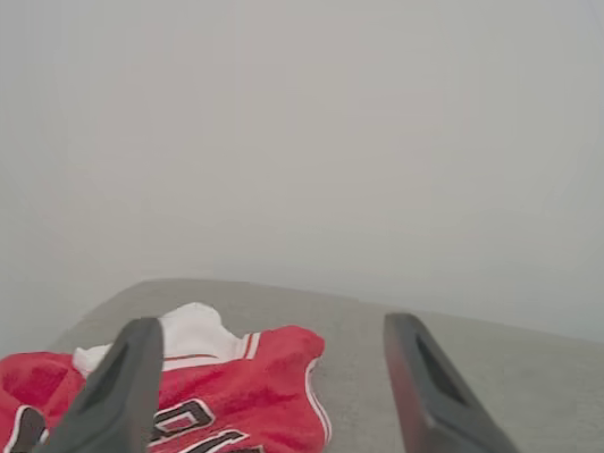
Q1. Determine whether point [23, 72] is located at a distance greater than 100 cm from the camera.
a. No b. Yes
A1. a.

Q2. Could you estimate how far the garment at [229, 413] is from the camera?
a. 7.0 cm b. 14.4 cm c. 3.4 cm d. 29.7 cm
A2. d.

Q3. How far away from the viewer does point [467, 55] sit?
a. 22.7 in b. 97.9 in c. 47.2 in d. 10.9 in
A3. a.

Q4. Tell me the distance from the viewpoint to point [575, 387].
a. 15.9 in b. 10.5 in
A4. a.

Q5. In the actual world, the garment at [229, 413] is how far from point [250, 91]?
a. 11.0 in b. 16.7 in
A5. b.

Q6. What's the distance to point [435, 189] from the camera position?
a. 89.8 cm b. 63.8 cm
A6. b.

